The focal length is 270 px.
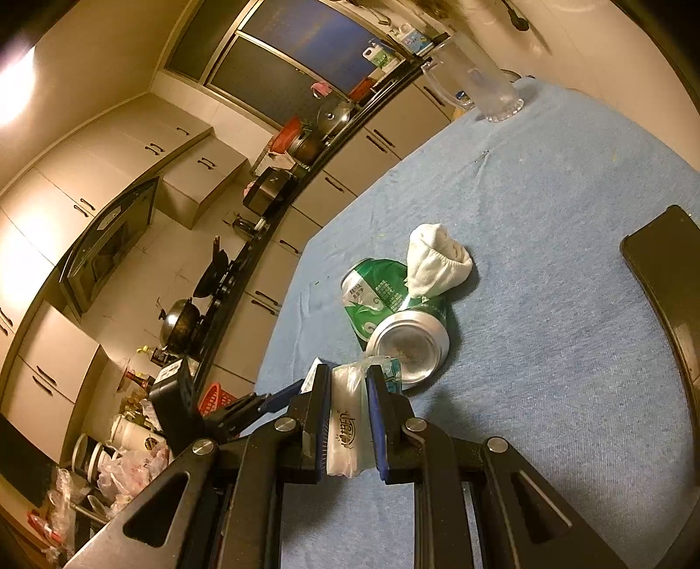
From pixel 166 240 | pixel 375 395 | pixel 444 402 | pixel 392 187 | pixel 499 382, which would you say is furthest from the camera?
pixel 166 240

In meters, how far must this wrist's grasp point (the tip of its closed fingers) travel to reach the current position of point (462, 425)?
0.096

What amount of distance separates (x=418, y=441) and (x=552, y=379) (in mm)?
117

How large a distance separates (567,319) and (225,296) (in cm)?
136.5

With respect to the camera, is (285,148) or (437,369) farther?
(285,148)

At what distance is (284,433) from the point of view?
0.072m

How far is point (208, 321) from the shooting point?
126.5 centimetres

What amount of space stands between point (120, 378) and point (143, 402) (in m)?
0.430

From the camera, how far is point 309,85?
58.02 inches

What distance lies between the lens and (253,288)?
126.5 centimetres

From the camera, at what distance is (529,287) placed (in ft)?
0.546

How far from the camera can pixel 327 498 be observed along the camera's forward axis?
8.07 inches

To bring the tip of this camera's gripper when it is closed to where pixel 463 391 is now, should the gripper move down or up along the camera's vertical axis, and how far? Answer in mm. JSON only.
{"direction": "down", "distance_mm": 27}

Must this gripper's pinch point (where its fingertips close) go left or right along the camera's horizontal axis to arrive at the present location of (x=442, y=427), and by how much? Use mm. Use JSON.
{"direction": "right", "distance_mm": 69}

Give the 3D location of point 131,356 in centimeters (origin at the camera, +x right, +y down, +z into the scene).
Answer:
(-119.5, 29.9, 112.8)

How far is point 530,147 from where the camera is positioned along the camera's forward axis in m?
0.219

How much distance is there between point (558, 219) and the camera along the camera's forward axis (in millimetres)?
163

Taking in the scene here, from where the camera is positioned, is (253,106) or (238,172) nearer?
(253,106)

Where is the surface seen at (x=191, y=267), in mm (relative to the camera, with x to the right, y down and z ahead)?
(-1040, -239, 1599)

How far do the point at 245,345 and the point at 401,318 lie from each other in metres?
1.058

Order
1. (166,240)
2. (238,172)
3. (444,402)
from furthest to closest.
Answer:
(238,172) → (166,240) → (444,402)

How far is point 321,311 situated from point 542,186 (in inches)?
14.06

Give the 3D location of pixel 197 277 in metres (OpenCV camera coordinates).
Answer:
(-0.991, -0.172, 1.604)

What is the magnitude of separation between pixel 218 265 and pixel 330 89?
1289 millimetres

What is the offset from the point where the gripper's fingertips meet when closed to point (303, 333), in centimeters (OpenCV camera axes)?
(-6.9, 1.5, 31.3)

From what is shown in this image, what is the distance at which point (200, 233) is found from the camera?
5.677ft
